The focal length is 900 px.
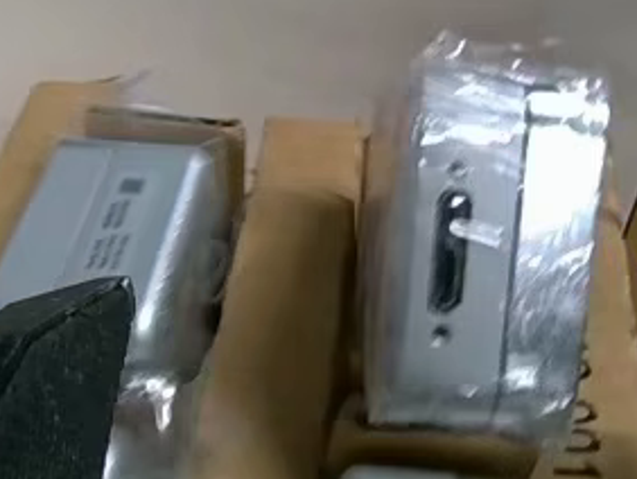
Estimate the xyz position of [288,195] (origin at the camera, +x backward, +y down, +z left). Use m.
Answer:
(-0.140, -0.007, 0.005)

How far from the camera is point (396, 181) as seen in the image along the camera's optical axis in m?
0.098

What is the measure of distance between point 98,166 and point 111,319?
39mm

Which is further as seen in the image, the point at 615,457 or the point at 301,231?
the point at 301,231

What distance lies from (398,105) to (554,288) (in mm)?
27

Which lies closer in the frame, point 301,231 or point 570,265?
point 570,265

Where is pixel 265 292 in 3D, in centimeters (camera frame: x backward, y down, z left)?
(-12.5, 0.8, 0.7)

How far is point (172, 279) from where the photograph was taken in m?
0.118

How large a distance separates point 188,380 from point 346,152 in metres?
0.051

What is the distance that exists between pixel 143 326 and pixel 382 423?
32 mm

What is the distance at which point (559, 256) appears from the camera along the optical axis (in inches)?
3.79

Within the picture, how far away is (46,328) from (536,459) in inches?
2.48

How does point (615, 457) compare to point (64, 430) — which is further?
point (615, 457)

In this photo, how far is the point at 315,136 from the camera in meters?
0.152

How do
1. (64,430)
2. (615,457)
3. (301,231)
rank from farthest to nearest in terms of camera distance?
(301,231) > (615,457) > (64,430)

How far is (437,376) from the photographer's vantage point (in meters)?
0.096

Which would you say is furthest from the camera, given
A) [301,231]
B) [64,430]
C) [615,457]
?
[301,231]

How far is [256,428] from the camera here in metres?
0.109

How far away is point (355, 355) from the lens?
0.382 feet

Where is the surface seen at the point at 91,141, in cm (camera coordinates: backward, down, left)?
(-13.5, -1.5, 3.4)

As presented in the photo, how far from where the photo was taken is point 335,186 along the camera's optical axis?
142 millimetres

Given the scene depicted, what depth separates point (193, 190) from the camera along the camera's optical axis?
0.130m
